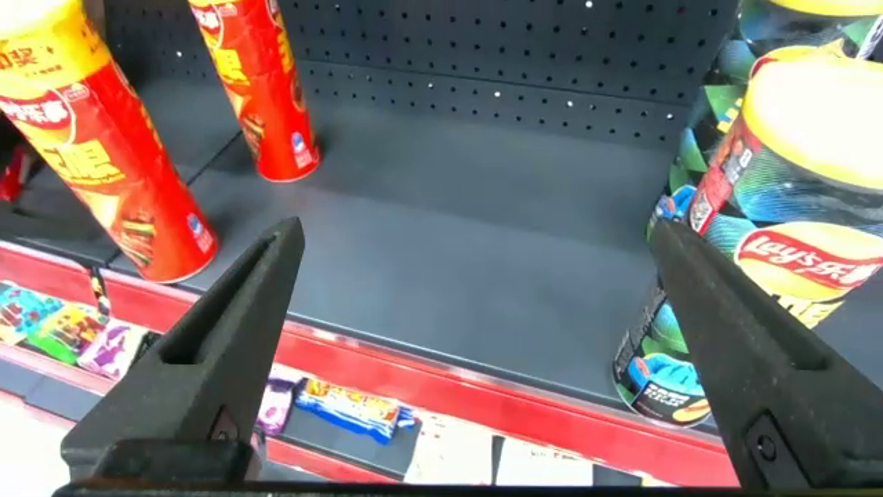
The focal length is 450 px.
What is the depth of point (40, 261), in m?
0.402
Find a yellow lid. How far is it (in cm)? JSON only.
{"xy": [814, 97], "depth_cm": 15.5}
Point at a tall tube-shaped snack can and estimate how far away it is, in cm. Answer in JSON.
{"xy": [69, 98], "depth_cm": 23.8}
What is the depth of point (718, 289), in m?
0.098
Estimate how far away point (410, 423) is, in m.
0.693
